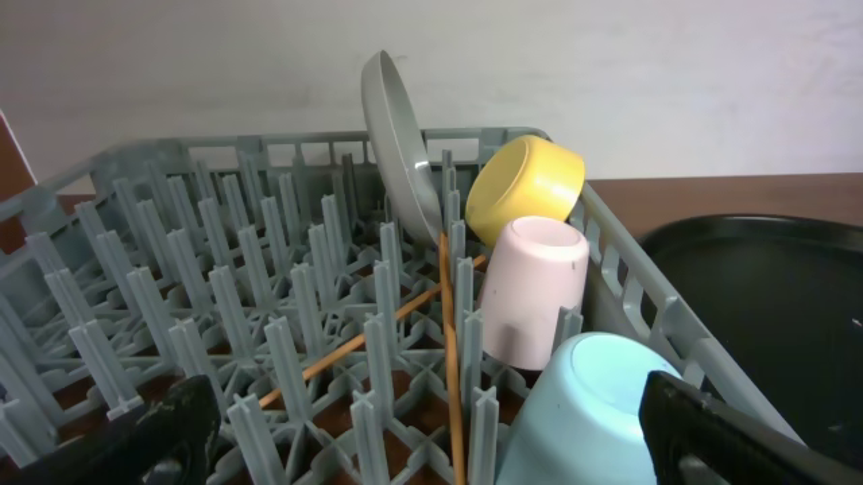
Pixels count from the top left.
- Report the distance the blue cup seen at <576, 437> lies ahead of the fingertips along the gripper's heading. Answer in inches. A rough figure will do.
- Along where the gripper points, the separation between its tips and the blue cup seen at <576, 437> is 2 in.
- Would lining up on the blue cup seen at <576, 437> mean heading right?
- Yes
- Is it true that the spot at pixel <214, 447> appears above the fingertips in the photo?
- No.
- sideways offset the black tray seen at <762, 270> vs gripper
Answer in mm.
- The side offset from the fingertips to the black tray seen at <762, 270> works out to 311 mm right.
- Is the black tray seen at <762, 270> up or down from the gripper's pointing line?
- For pointing at the black tray seen at <762, 270>, the required vertical shift in the gripper's own frame is down.
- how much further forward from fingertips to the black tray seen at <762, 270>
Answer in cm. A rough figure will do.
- The fingertips would draw level with the black tray seen at <762, 270> after a forward move of 29 cm.
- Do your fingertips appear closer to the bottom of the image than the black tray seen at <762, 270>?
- Yes.
